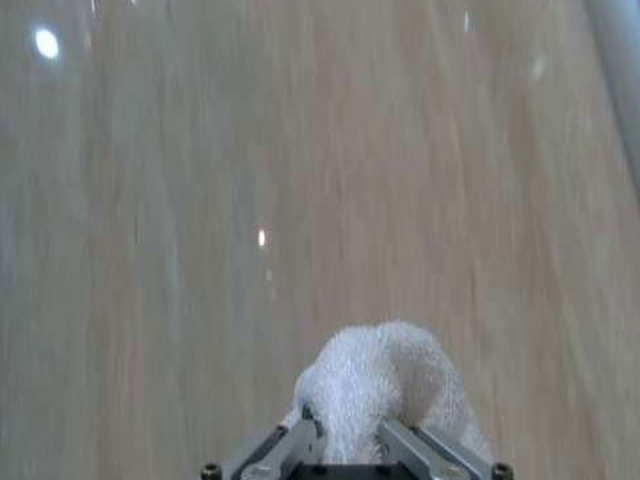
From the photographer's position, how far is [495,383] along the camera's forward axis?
30.7 cm

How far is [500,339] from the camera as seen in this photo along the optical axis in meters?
0.315

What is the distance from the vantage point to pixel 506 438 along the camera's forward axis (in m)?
0.298

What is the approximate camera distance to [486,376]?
0.308 meters
